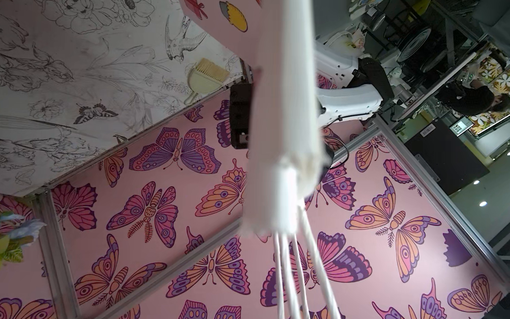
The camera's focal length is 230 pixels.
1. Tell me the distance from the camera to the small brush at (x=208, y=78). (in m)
0.718
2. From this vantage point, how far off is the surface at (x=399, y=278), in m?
0.608
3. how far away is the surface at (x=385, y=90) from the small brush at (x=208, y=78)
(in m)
0.504
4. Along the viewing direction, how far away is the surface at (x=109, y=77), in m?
0.571
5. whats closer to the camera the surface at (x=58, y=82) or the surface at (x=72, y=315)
surface at (x=58, y=82)
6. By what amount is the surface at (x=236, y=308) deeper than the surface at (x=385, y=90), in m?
0.195
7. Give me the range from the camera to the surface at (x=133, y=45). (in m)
0.534
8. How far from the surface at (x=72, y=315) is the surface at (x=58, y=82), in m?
0.549
